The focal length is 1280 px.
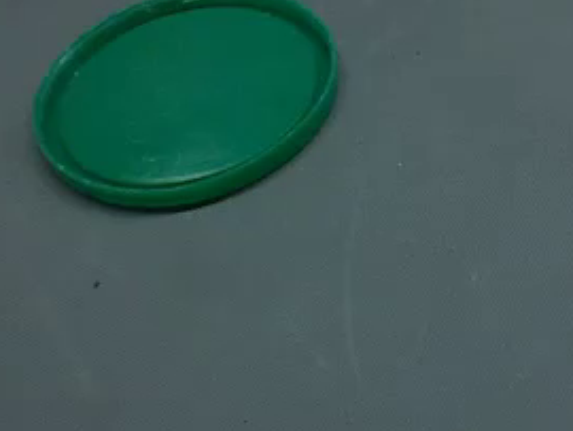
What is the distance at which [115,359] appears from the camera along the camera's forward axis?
31.1 centimetres

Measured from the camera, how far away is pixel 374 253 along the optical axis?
31.7 centimetres

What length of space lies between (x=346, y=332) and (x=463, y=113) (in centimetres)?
7.7

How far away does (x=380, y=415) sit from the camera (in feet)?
0.93

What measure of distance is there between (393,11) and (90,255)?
117 mm

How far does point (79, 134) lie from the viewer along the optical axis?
36.6cm

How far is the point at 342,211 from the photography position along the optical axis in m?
0.33

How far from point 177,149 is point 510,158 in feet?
0.30

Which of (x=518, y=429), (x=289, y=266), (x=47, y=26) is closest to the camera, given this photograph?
(x=518, y=429)

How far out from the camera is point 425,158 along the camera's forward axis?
336 mm

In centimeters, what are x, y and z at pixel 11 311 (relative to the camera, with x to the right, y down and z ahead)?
(-6.9, 2.4, 32.9)

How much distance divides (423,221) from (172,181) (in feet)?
0.23

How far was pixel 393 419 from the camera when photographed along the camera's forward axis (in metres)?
0.28

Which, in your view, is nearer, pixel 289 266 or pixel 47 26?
pixel 289 266

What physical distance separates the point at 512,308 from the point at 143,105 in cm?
13.0

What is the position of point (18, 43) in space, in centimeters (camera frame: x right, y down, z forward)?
(-8.3, -5.4, 40.8)

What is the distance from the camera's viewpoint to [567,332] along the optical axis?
28.9 cm

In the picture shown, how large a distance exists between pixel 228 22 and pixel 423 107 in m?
0.07

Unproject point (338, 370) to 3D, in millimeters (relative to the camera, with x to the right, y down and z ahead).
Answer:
(12, 35, 295)

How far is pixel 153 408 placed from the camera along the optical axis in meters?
0.30

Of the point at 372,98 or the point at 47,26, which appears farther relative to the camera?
the point at 47,26

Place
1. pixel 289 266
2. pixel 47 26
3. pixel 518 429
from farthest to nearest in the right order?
pixel 47 26 > pixel 289 266 > pixel 518 429
